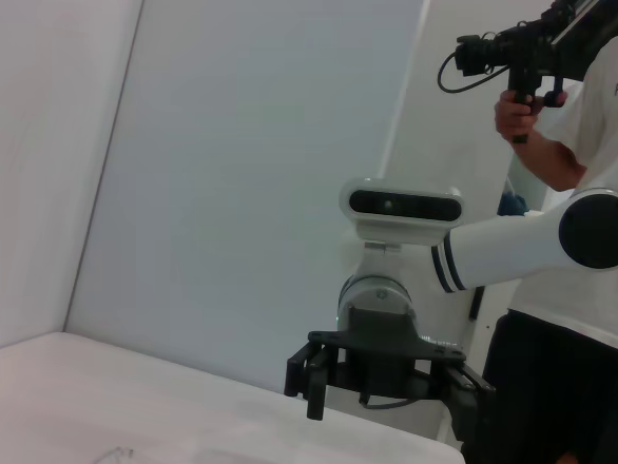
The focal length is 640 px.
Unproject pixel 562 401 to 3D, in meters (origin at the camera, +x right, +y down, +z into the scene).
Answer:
(0.407, 0.273, 1.052)

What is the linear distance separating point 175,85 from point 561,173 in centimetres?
71.0

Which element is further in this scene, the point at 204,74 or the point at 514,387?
the point at 514,387

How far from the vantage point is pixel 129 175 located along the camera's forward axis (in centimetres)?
92.0

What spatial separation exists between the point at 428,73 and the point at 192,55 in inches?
45.84

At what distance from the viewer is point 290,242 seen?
912 millimetres

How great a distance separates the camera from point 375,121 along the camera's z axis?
2.936 ft

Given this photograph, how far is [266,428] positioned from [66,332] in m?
0.356

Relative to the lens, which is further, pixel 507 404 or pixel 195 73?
pixel 507 404

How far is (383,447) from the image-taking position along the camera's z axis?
802 millimetres

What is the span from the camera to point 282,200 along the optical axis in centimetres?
90.9

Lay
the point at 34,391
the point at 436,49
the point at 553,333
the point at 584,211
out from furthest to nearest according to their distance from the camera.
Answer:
1. the point at 436,49
2. the point at 553,333
3. the point at 34,391
4. the point at 584,211

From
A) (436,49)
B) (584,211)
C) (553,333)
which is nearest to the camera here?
(584,211)

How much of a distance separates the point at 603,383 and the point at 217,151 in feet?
2.237

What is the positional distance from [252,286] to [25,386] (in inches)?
12.84

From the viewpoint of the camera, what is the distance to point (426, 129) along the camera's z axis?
1925mm

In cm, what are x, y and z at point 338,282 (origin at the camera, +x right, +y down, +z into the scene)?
(4.1, 7.1, 91.1)

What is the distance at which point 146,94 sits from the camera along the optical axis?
912 mm

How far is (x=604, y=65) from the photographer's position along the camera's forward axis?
113.2cm

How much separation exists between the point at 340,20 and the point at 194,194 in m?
0.317

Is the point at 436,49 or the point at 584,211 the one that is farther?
the point at 436,49

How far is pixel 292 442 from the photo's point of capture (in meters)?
0.744

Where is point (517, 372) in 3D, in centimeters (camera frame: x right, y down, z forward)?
(35.3, 23.9, 110.7)
